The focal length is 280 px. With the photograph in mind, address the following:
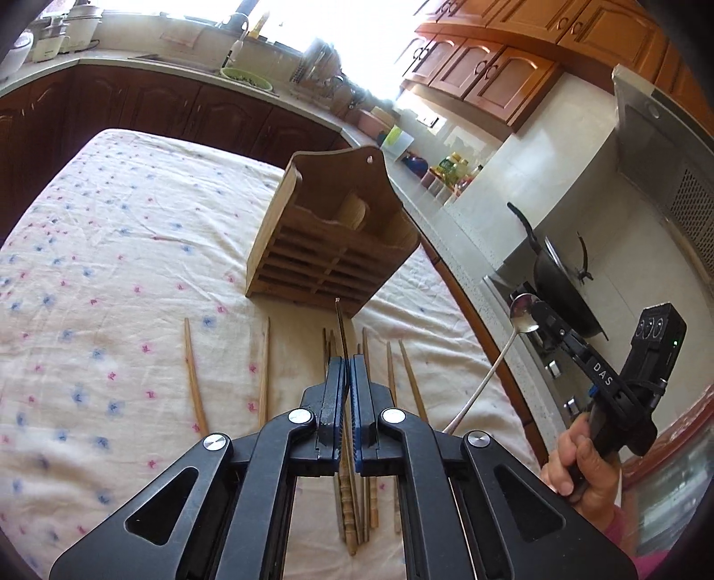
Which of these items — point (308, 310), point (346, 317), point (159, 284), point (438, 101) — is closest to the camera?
point (159, 284)

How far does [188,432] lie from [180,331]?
89 millimetres

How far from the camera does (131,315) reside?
18.5 centimetres

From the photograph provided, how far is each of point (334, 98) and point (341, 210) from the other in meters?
1.521

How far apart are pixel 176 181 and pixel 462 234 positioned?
889 mm

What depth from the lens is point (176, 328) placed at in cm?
20.7

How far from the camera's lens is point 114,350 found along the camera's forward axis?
0.157 m

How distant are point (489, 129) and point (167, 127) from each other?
1.509 meters

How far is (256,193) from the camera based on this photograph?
425 mm

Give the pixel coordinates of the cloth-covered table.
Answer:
(112, 250)

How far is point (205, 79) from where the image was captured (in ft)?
2.580

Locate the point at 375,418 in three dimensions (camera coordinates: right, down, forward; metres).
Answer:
(0.009, 0.036, 0.074)

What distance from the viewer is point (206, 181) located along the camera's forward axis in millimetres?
371

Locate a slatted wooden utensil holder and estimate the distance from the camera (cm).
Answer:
[330,250], 26.0 cm

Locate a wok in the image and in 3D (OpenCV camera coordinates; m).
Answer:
(562, 285), at (0.547, -0.019, 0.530)

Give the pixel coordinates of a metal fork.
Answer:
(341,330)

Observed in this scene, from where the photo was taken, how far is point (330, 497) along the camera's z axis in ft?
0.588

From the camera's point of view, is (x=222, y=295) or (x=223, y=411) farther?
(x=222, y=295)

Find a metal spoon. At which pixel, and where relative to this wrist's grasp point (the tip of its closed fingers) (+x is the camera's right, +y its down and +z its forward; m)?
(522, 312), offset (0.165, -0.016, 0.085)

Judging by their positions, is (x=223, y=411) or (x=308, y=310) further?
(x=308, y=310)

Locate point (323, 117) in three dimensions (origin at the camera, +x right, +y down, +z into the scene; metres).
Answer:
(-0.099, -0.856, 1.145)

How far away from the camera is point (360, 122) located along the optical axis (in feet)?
4.943
